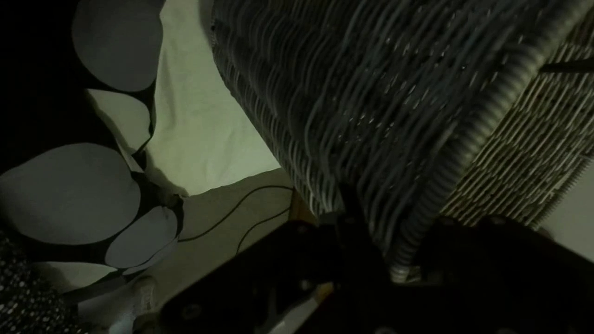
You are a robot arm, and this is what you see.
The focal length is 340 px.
(1) How far from the camera would you say the spot at (41,170) is? Spell it out.
Solution: twenty-seven centimetres
(2) How far from the camera would you say the spot at (12,310) is? Spell it out.
Solution: twenty-eight centimetres
(3) How far from the camera would you say the spot at (232,141) is? Spell it out.
Solution: forty-nine centimetres
(4) How far from the camera would you say the spot at (384,184) is? Spell it out.
Solution: thirteen centimetres
(5) How far from the camera would you say the spot at (167,263) is? Spell it out.
Solution: one hundred sixty-one centimetres
(6) How far from the camera would you say the spot at (266,221) is? Spell it out.
Solution: one hundred seventy-seven centimetres
